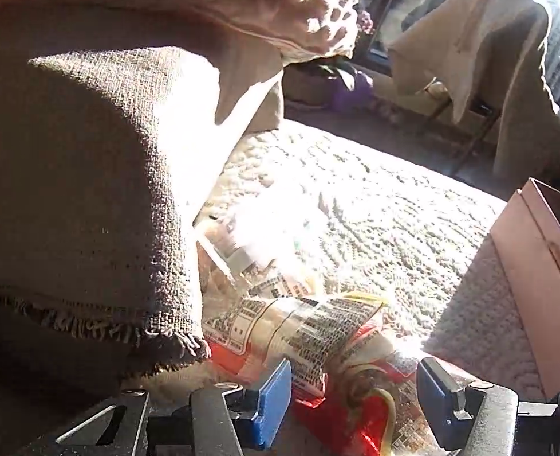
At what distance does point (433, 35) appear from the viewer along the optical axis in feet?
5.397

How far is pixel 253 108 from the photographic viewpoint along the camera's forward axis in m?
0.312

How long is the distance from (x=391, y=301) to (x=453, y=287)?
0.063 metres

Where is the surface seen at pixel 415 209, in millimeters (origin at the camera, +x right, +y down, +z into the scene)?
(118, -17, 359)

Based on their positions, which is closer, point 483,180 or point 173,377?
point 173,377

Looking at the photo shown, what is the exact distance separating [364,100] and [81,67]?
6.401ft

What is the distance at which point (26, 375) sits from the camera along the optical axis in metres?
0.207

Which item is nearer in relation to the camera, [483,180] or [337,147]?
[337,147]

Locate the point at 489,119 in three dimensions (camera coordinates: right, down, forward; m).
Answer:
(0.839, -0.461, 1.553)

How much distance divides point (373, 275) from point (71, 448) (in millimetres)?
233

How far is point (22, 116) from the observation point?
11.9 centimetres

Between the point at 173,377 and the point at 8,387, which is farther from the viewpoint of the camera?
the point at 8,387

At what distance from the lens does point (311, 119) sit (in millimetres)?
1844

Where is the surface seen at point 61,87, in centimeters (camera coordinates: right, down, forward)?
(-7.0, -4.5, 11.7)

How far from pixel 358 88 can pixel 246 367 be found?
1.911 metres

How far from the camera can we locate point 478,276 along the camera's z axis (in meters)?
0.309

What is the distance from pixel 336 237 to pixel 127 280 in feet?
0.650

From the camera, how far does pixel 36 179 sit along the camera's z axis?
0.125 meters

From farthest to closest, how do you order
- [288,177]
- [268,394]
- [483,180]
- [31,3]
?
[483,180], [288,177], [31,3], [268,394]

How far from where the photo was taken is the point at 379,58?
82.55 inches

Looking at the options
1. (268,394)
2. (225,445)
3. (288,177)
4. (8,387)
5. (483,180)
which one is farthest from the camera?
(483,180)

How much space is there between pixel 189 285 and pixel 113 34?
10.0 cm

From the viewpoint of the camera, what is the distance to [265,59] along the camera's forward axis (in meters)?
0.278
